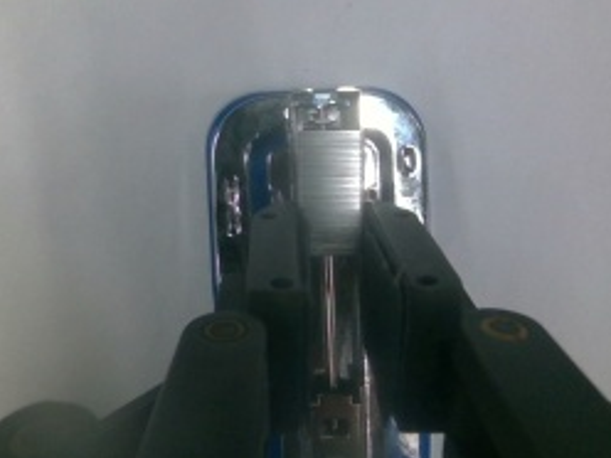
Of the spot at pixel (484, 385) and the spot at pixel (121, 80), the one nearer the lens is the spot at pixel (484, 385).
The distance from the spot at pixel (498, 94) to the spot at pixel (117, 392) is 5.2 in.
The depth at the spot at pixel (506, 279) is 5.8 in.
Taking depth into account, the spot at pixel (45, 1) and the spot at pixel (121, 80) are 1.2 in apart.
